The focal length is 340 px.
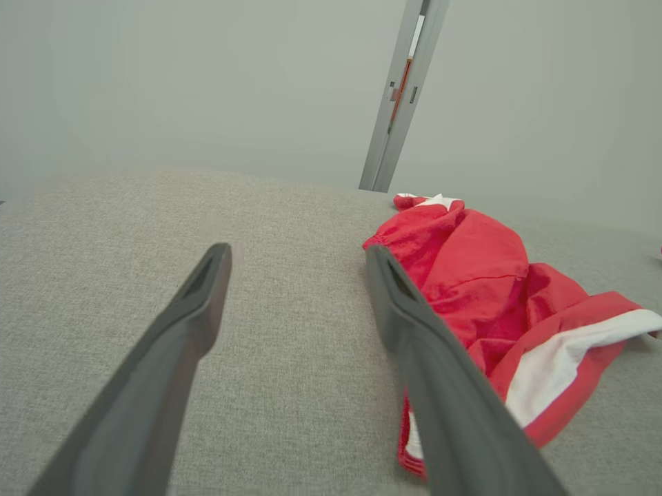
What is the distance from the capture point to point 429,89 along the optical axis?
2.439ft

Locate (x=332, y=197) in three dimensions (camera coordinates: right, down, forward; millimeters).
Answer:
(3, -71, 473)

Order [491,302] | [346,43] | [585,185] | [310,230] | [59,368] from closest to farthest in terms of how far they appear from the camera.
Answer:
[59,368] < [491,302] < [310,230] < [346,43] < [585,185]

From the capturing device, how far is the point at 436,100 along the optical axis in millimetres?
758

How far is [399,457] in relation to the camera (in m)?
0.192

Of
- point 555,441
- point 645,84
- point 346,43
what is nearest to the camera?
point 555,441

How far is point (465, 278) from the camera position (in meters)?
0.282

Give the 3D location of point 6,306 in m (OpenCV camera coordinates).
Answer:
(-0.236, 0.044, 0.213)

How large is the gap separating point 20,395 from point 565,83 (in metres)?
1.014

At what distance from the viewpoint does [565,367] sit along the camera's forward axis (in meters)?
0.246

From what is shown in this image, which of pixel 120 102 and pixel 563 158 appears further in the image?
pixel 563 158

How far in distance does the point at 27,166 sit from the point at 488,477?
107.7cm

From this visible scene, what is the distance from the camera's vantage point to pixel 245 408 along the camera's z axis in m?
0.202

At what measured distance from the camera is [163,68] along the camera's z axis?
0.661 metres

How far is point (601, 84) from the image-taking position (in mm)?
773

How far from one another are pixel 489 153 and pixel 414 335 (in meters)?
0.877

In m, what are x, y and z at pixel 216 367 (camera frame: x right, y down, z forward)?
(-0.075, 0.079, 0.216)

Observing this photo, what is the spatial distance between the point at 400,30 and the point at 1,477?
828 millimetres

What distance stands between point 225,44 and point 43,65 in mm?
412

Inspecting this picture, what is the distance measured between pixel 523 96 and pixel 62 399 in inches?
36.80

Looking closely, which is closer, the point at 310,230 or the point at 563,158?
the point at 310,230

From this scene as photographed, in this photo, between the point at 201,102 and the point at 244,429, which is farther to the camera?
the point at 201,102

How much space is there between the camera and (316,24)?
2.139 feet
